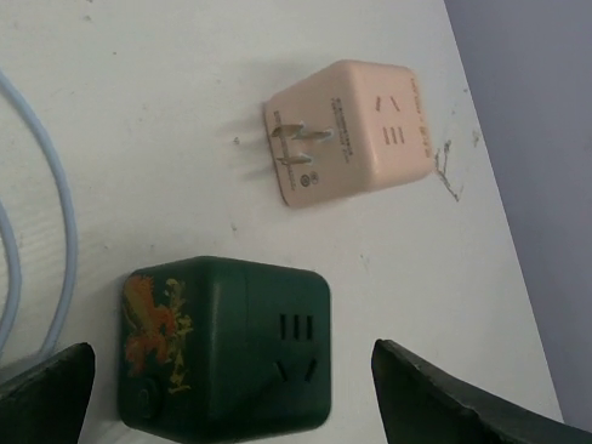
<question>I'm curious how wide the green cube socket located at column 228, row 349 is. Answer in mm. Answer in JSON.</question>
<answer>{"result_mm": 72}</answer>
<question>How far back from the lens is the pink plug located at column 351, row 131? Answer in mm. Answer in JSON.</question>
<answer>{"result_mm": 196}</answer>
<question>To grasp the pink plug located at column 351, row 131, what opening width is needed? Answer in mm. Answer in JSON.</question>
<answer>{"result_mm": 74}</answer>
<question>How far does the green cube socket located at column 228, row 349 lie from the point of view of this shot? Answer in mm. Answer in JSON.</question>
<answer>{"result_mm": 135}</answer>
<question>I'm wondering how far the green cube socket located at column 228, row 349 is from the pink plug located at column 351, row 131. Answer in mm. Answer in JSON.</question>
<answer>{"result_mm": 111}</answer>
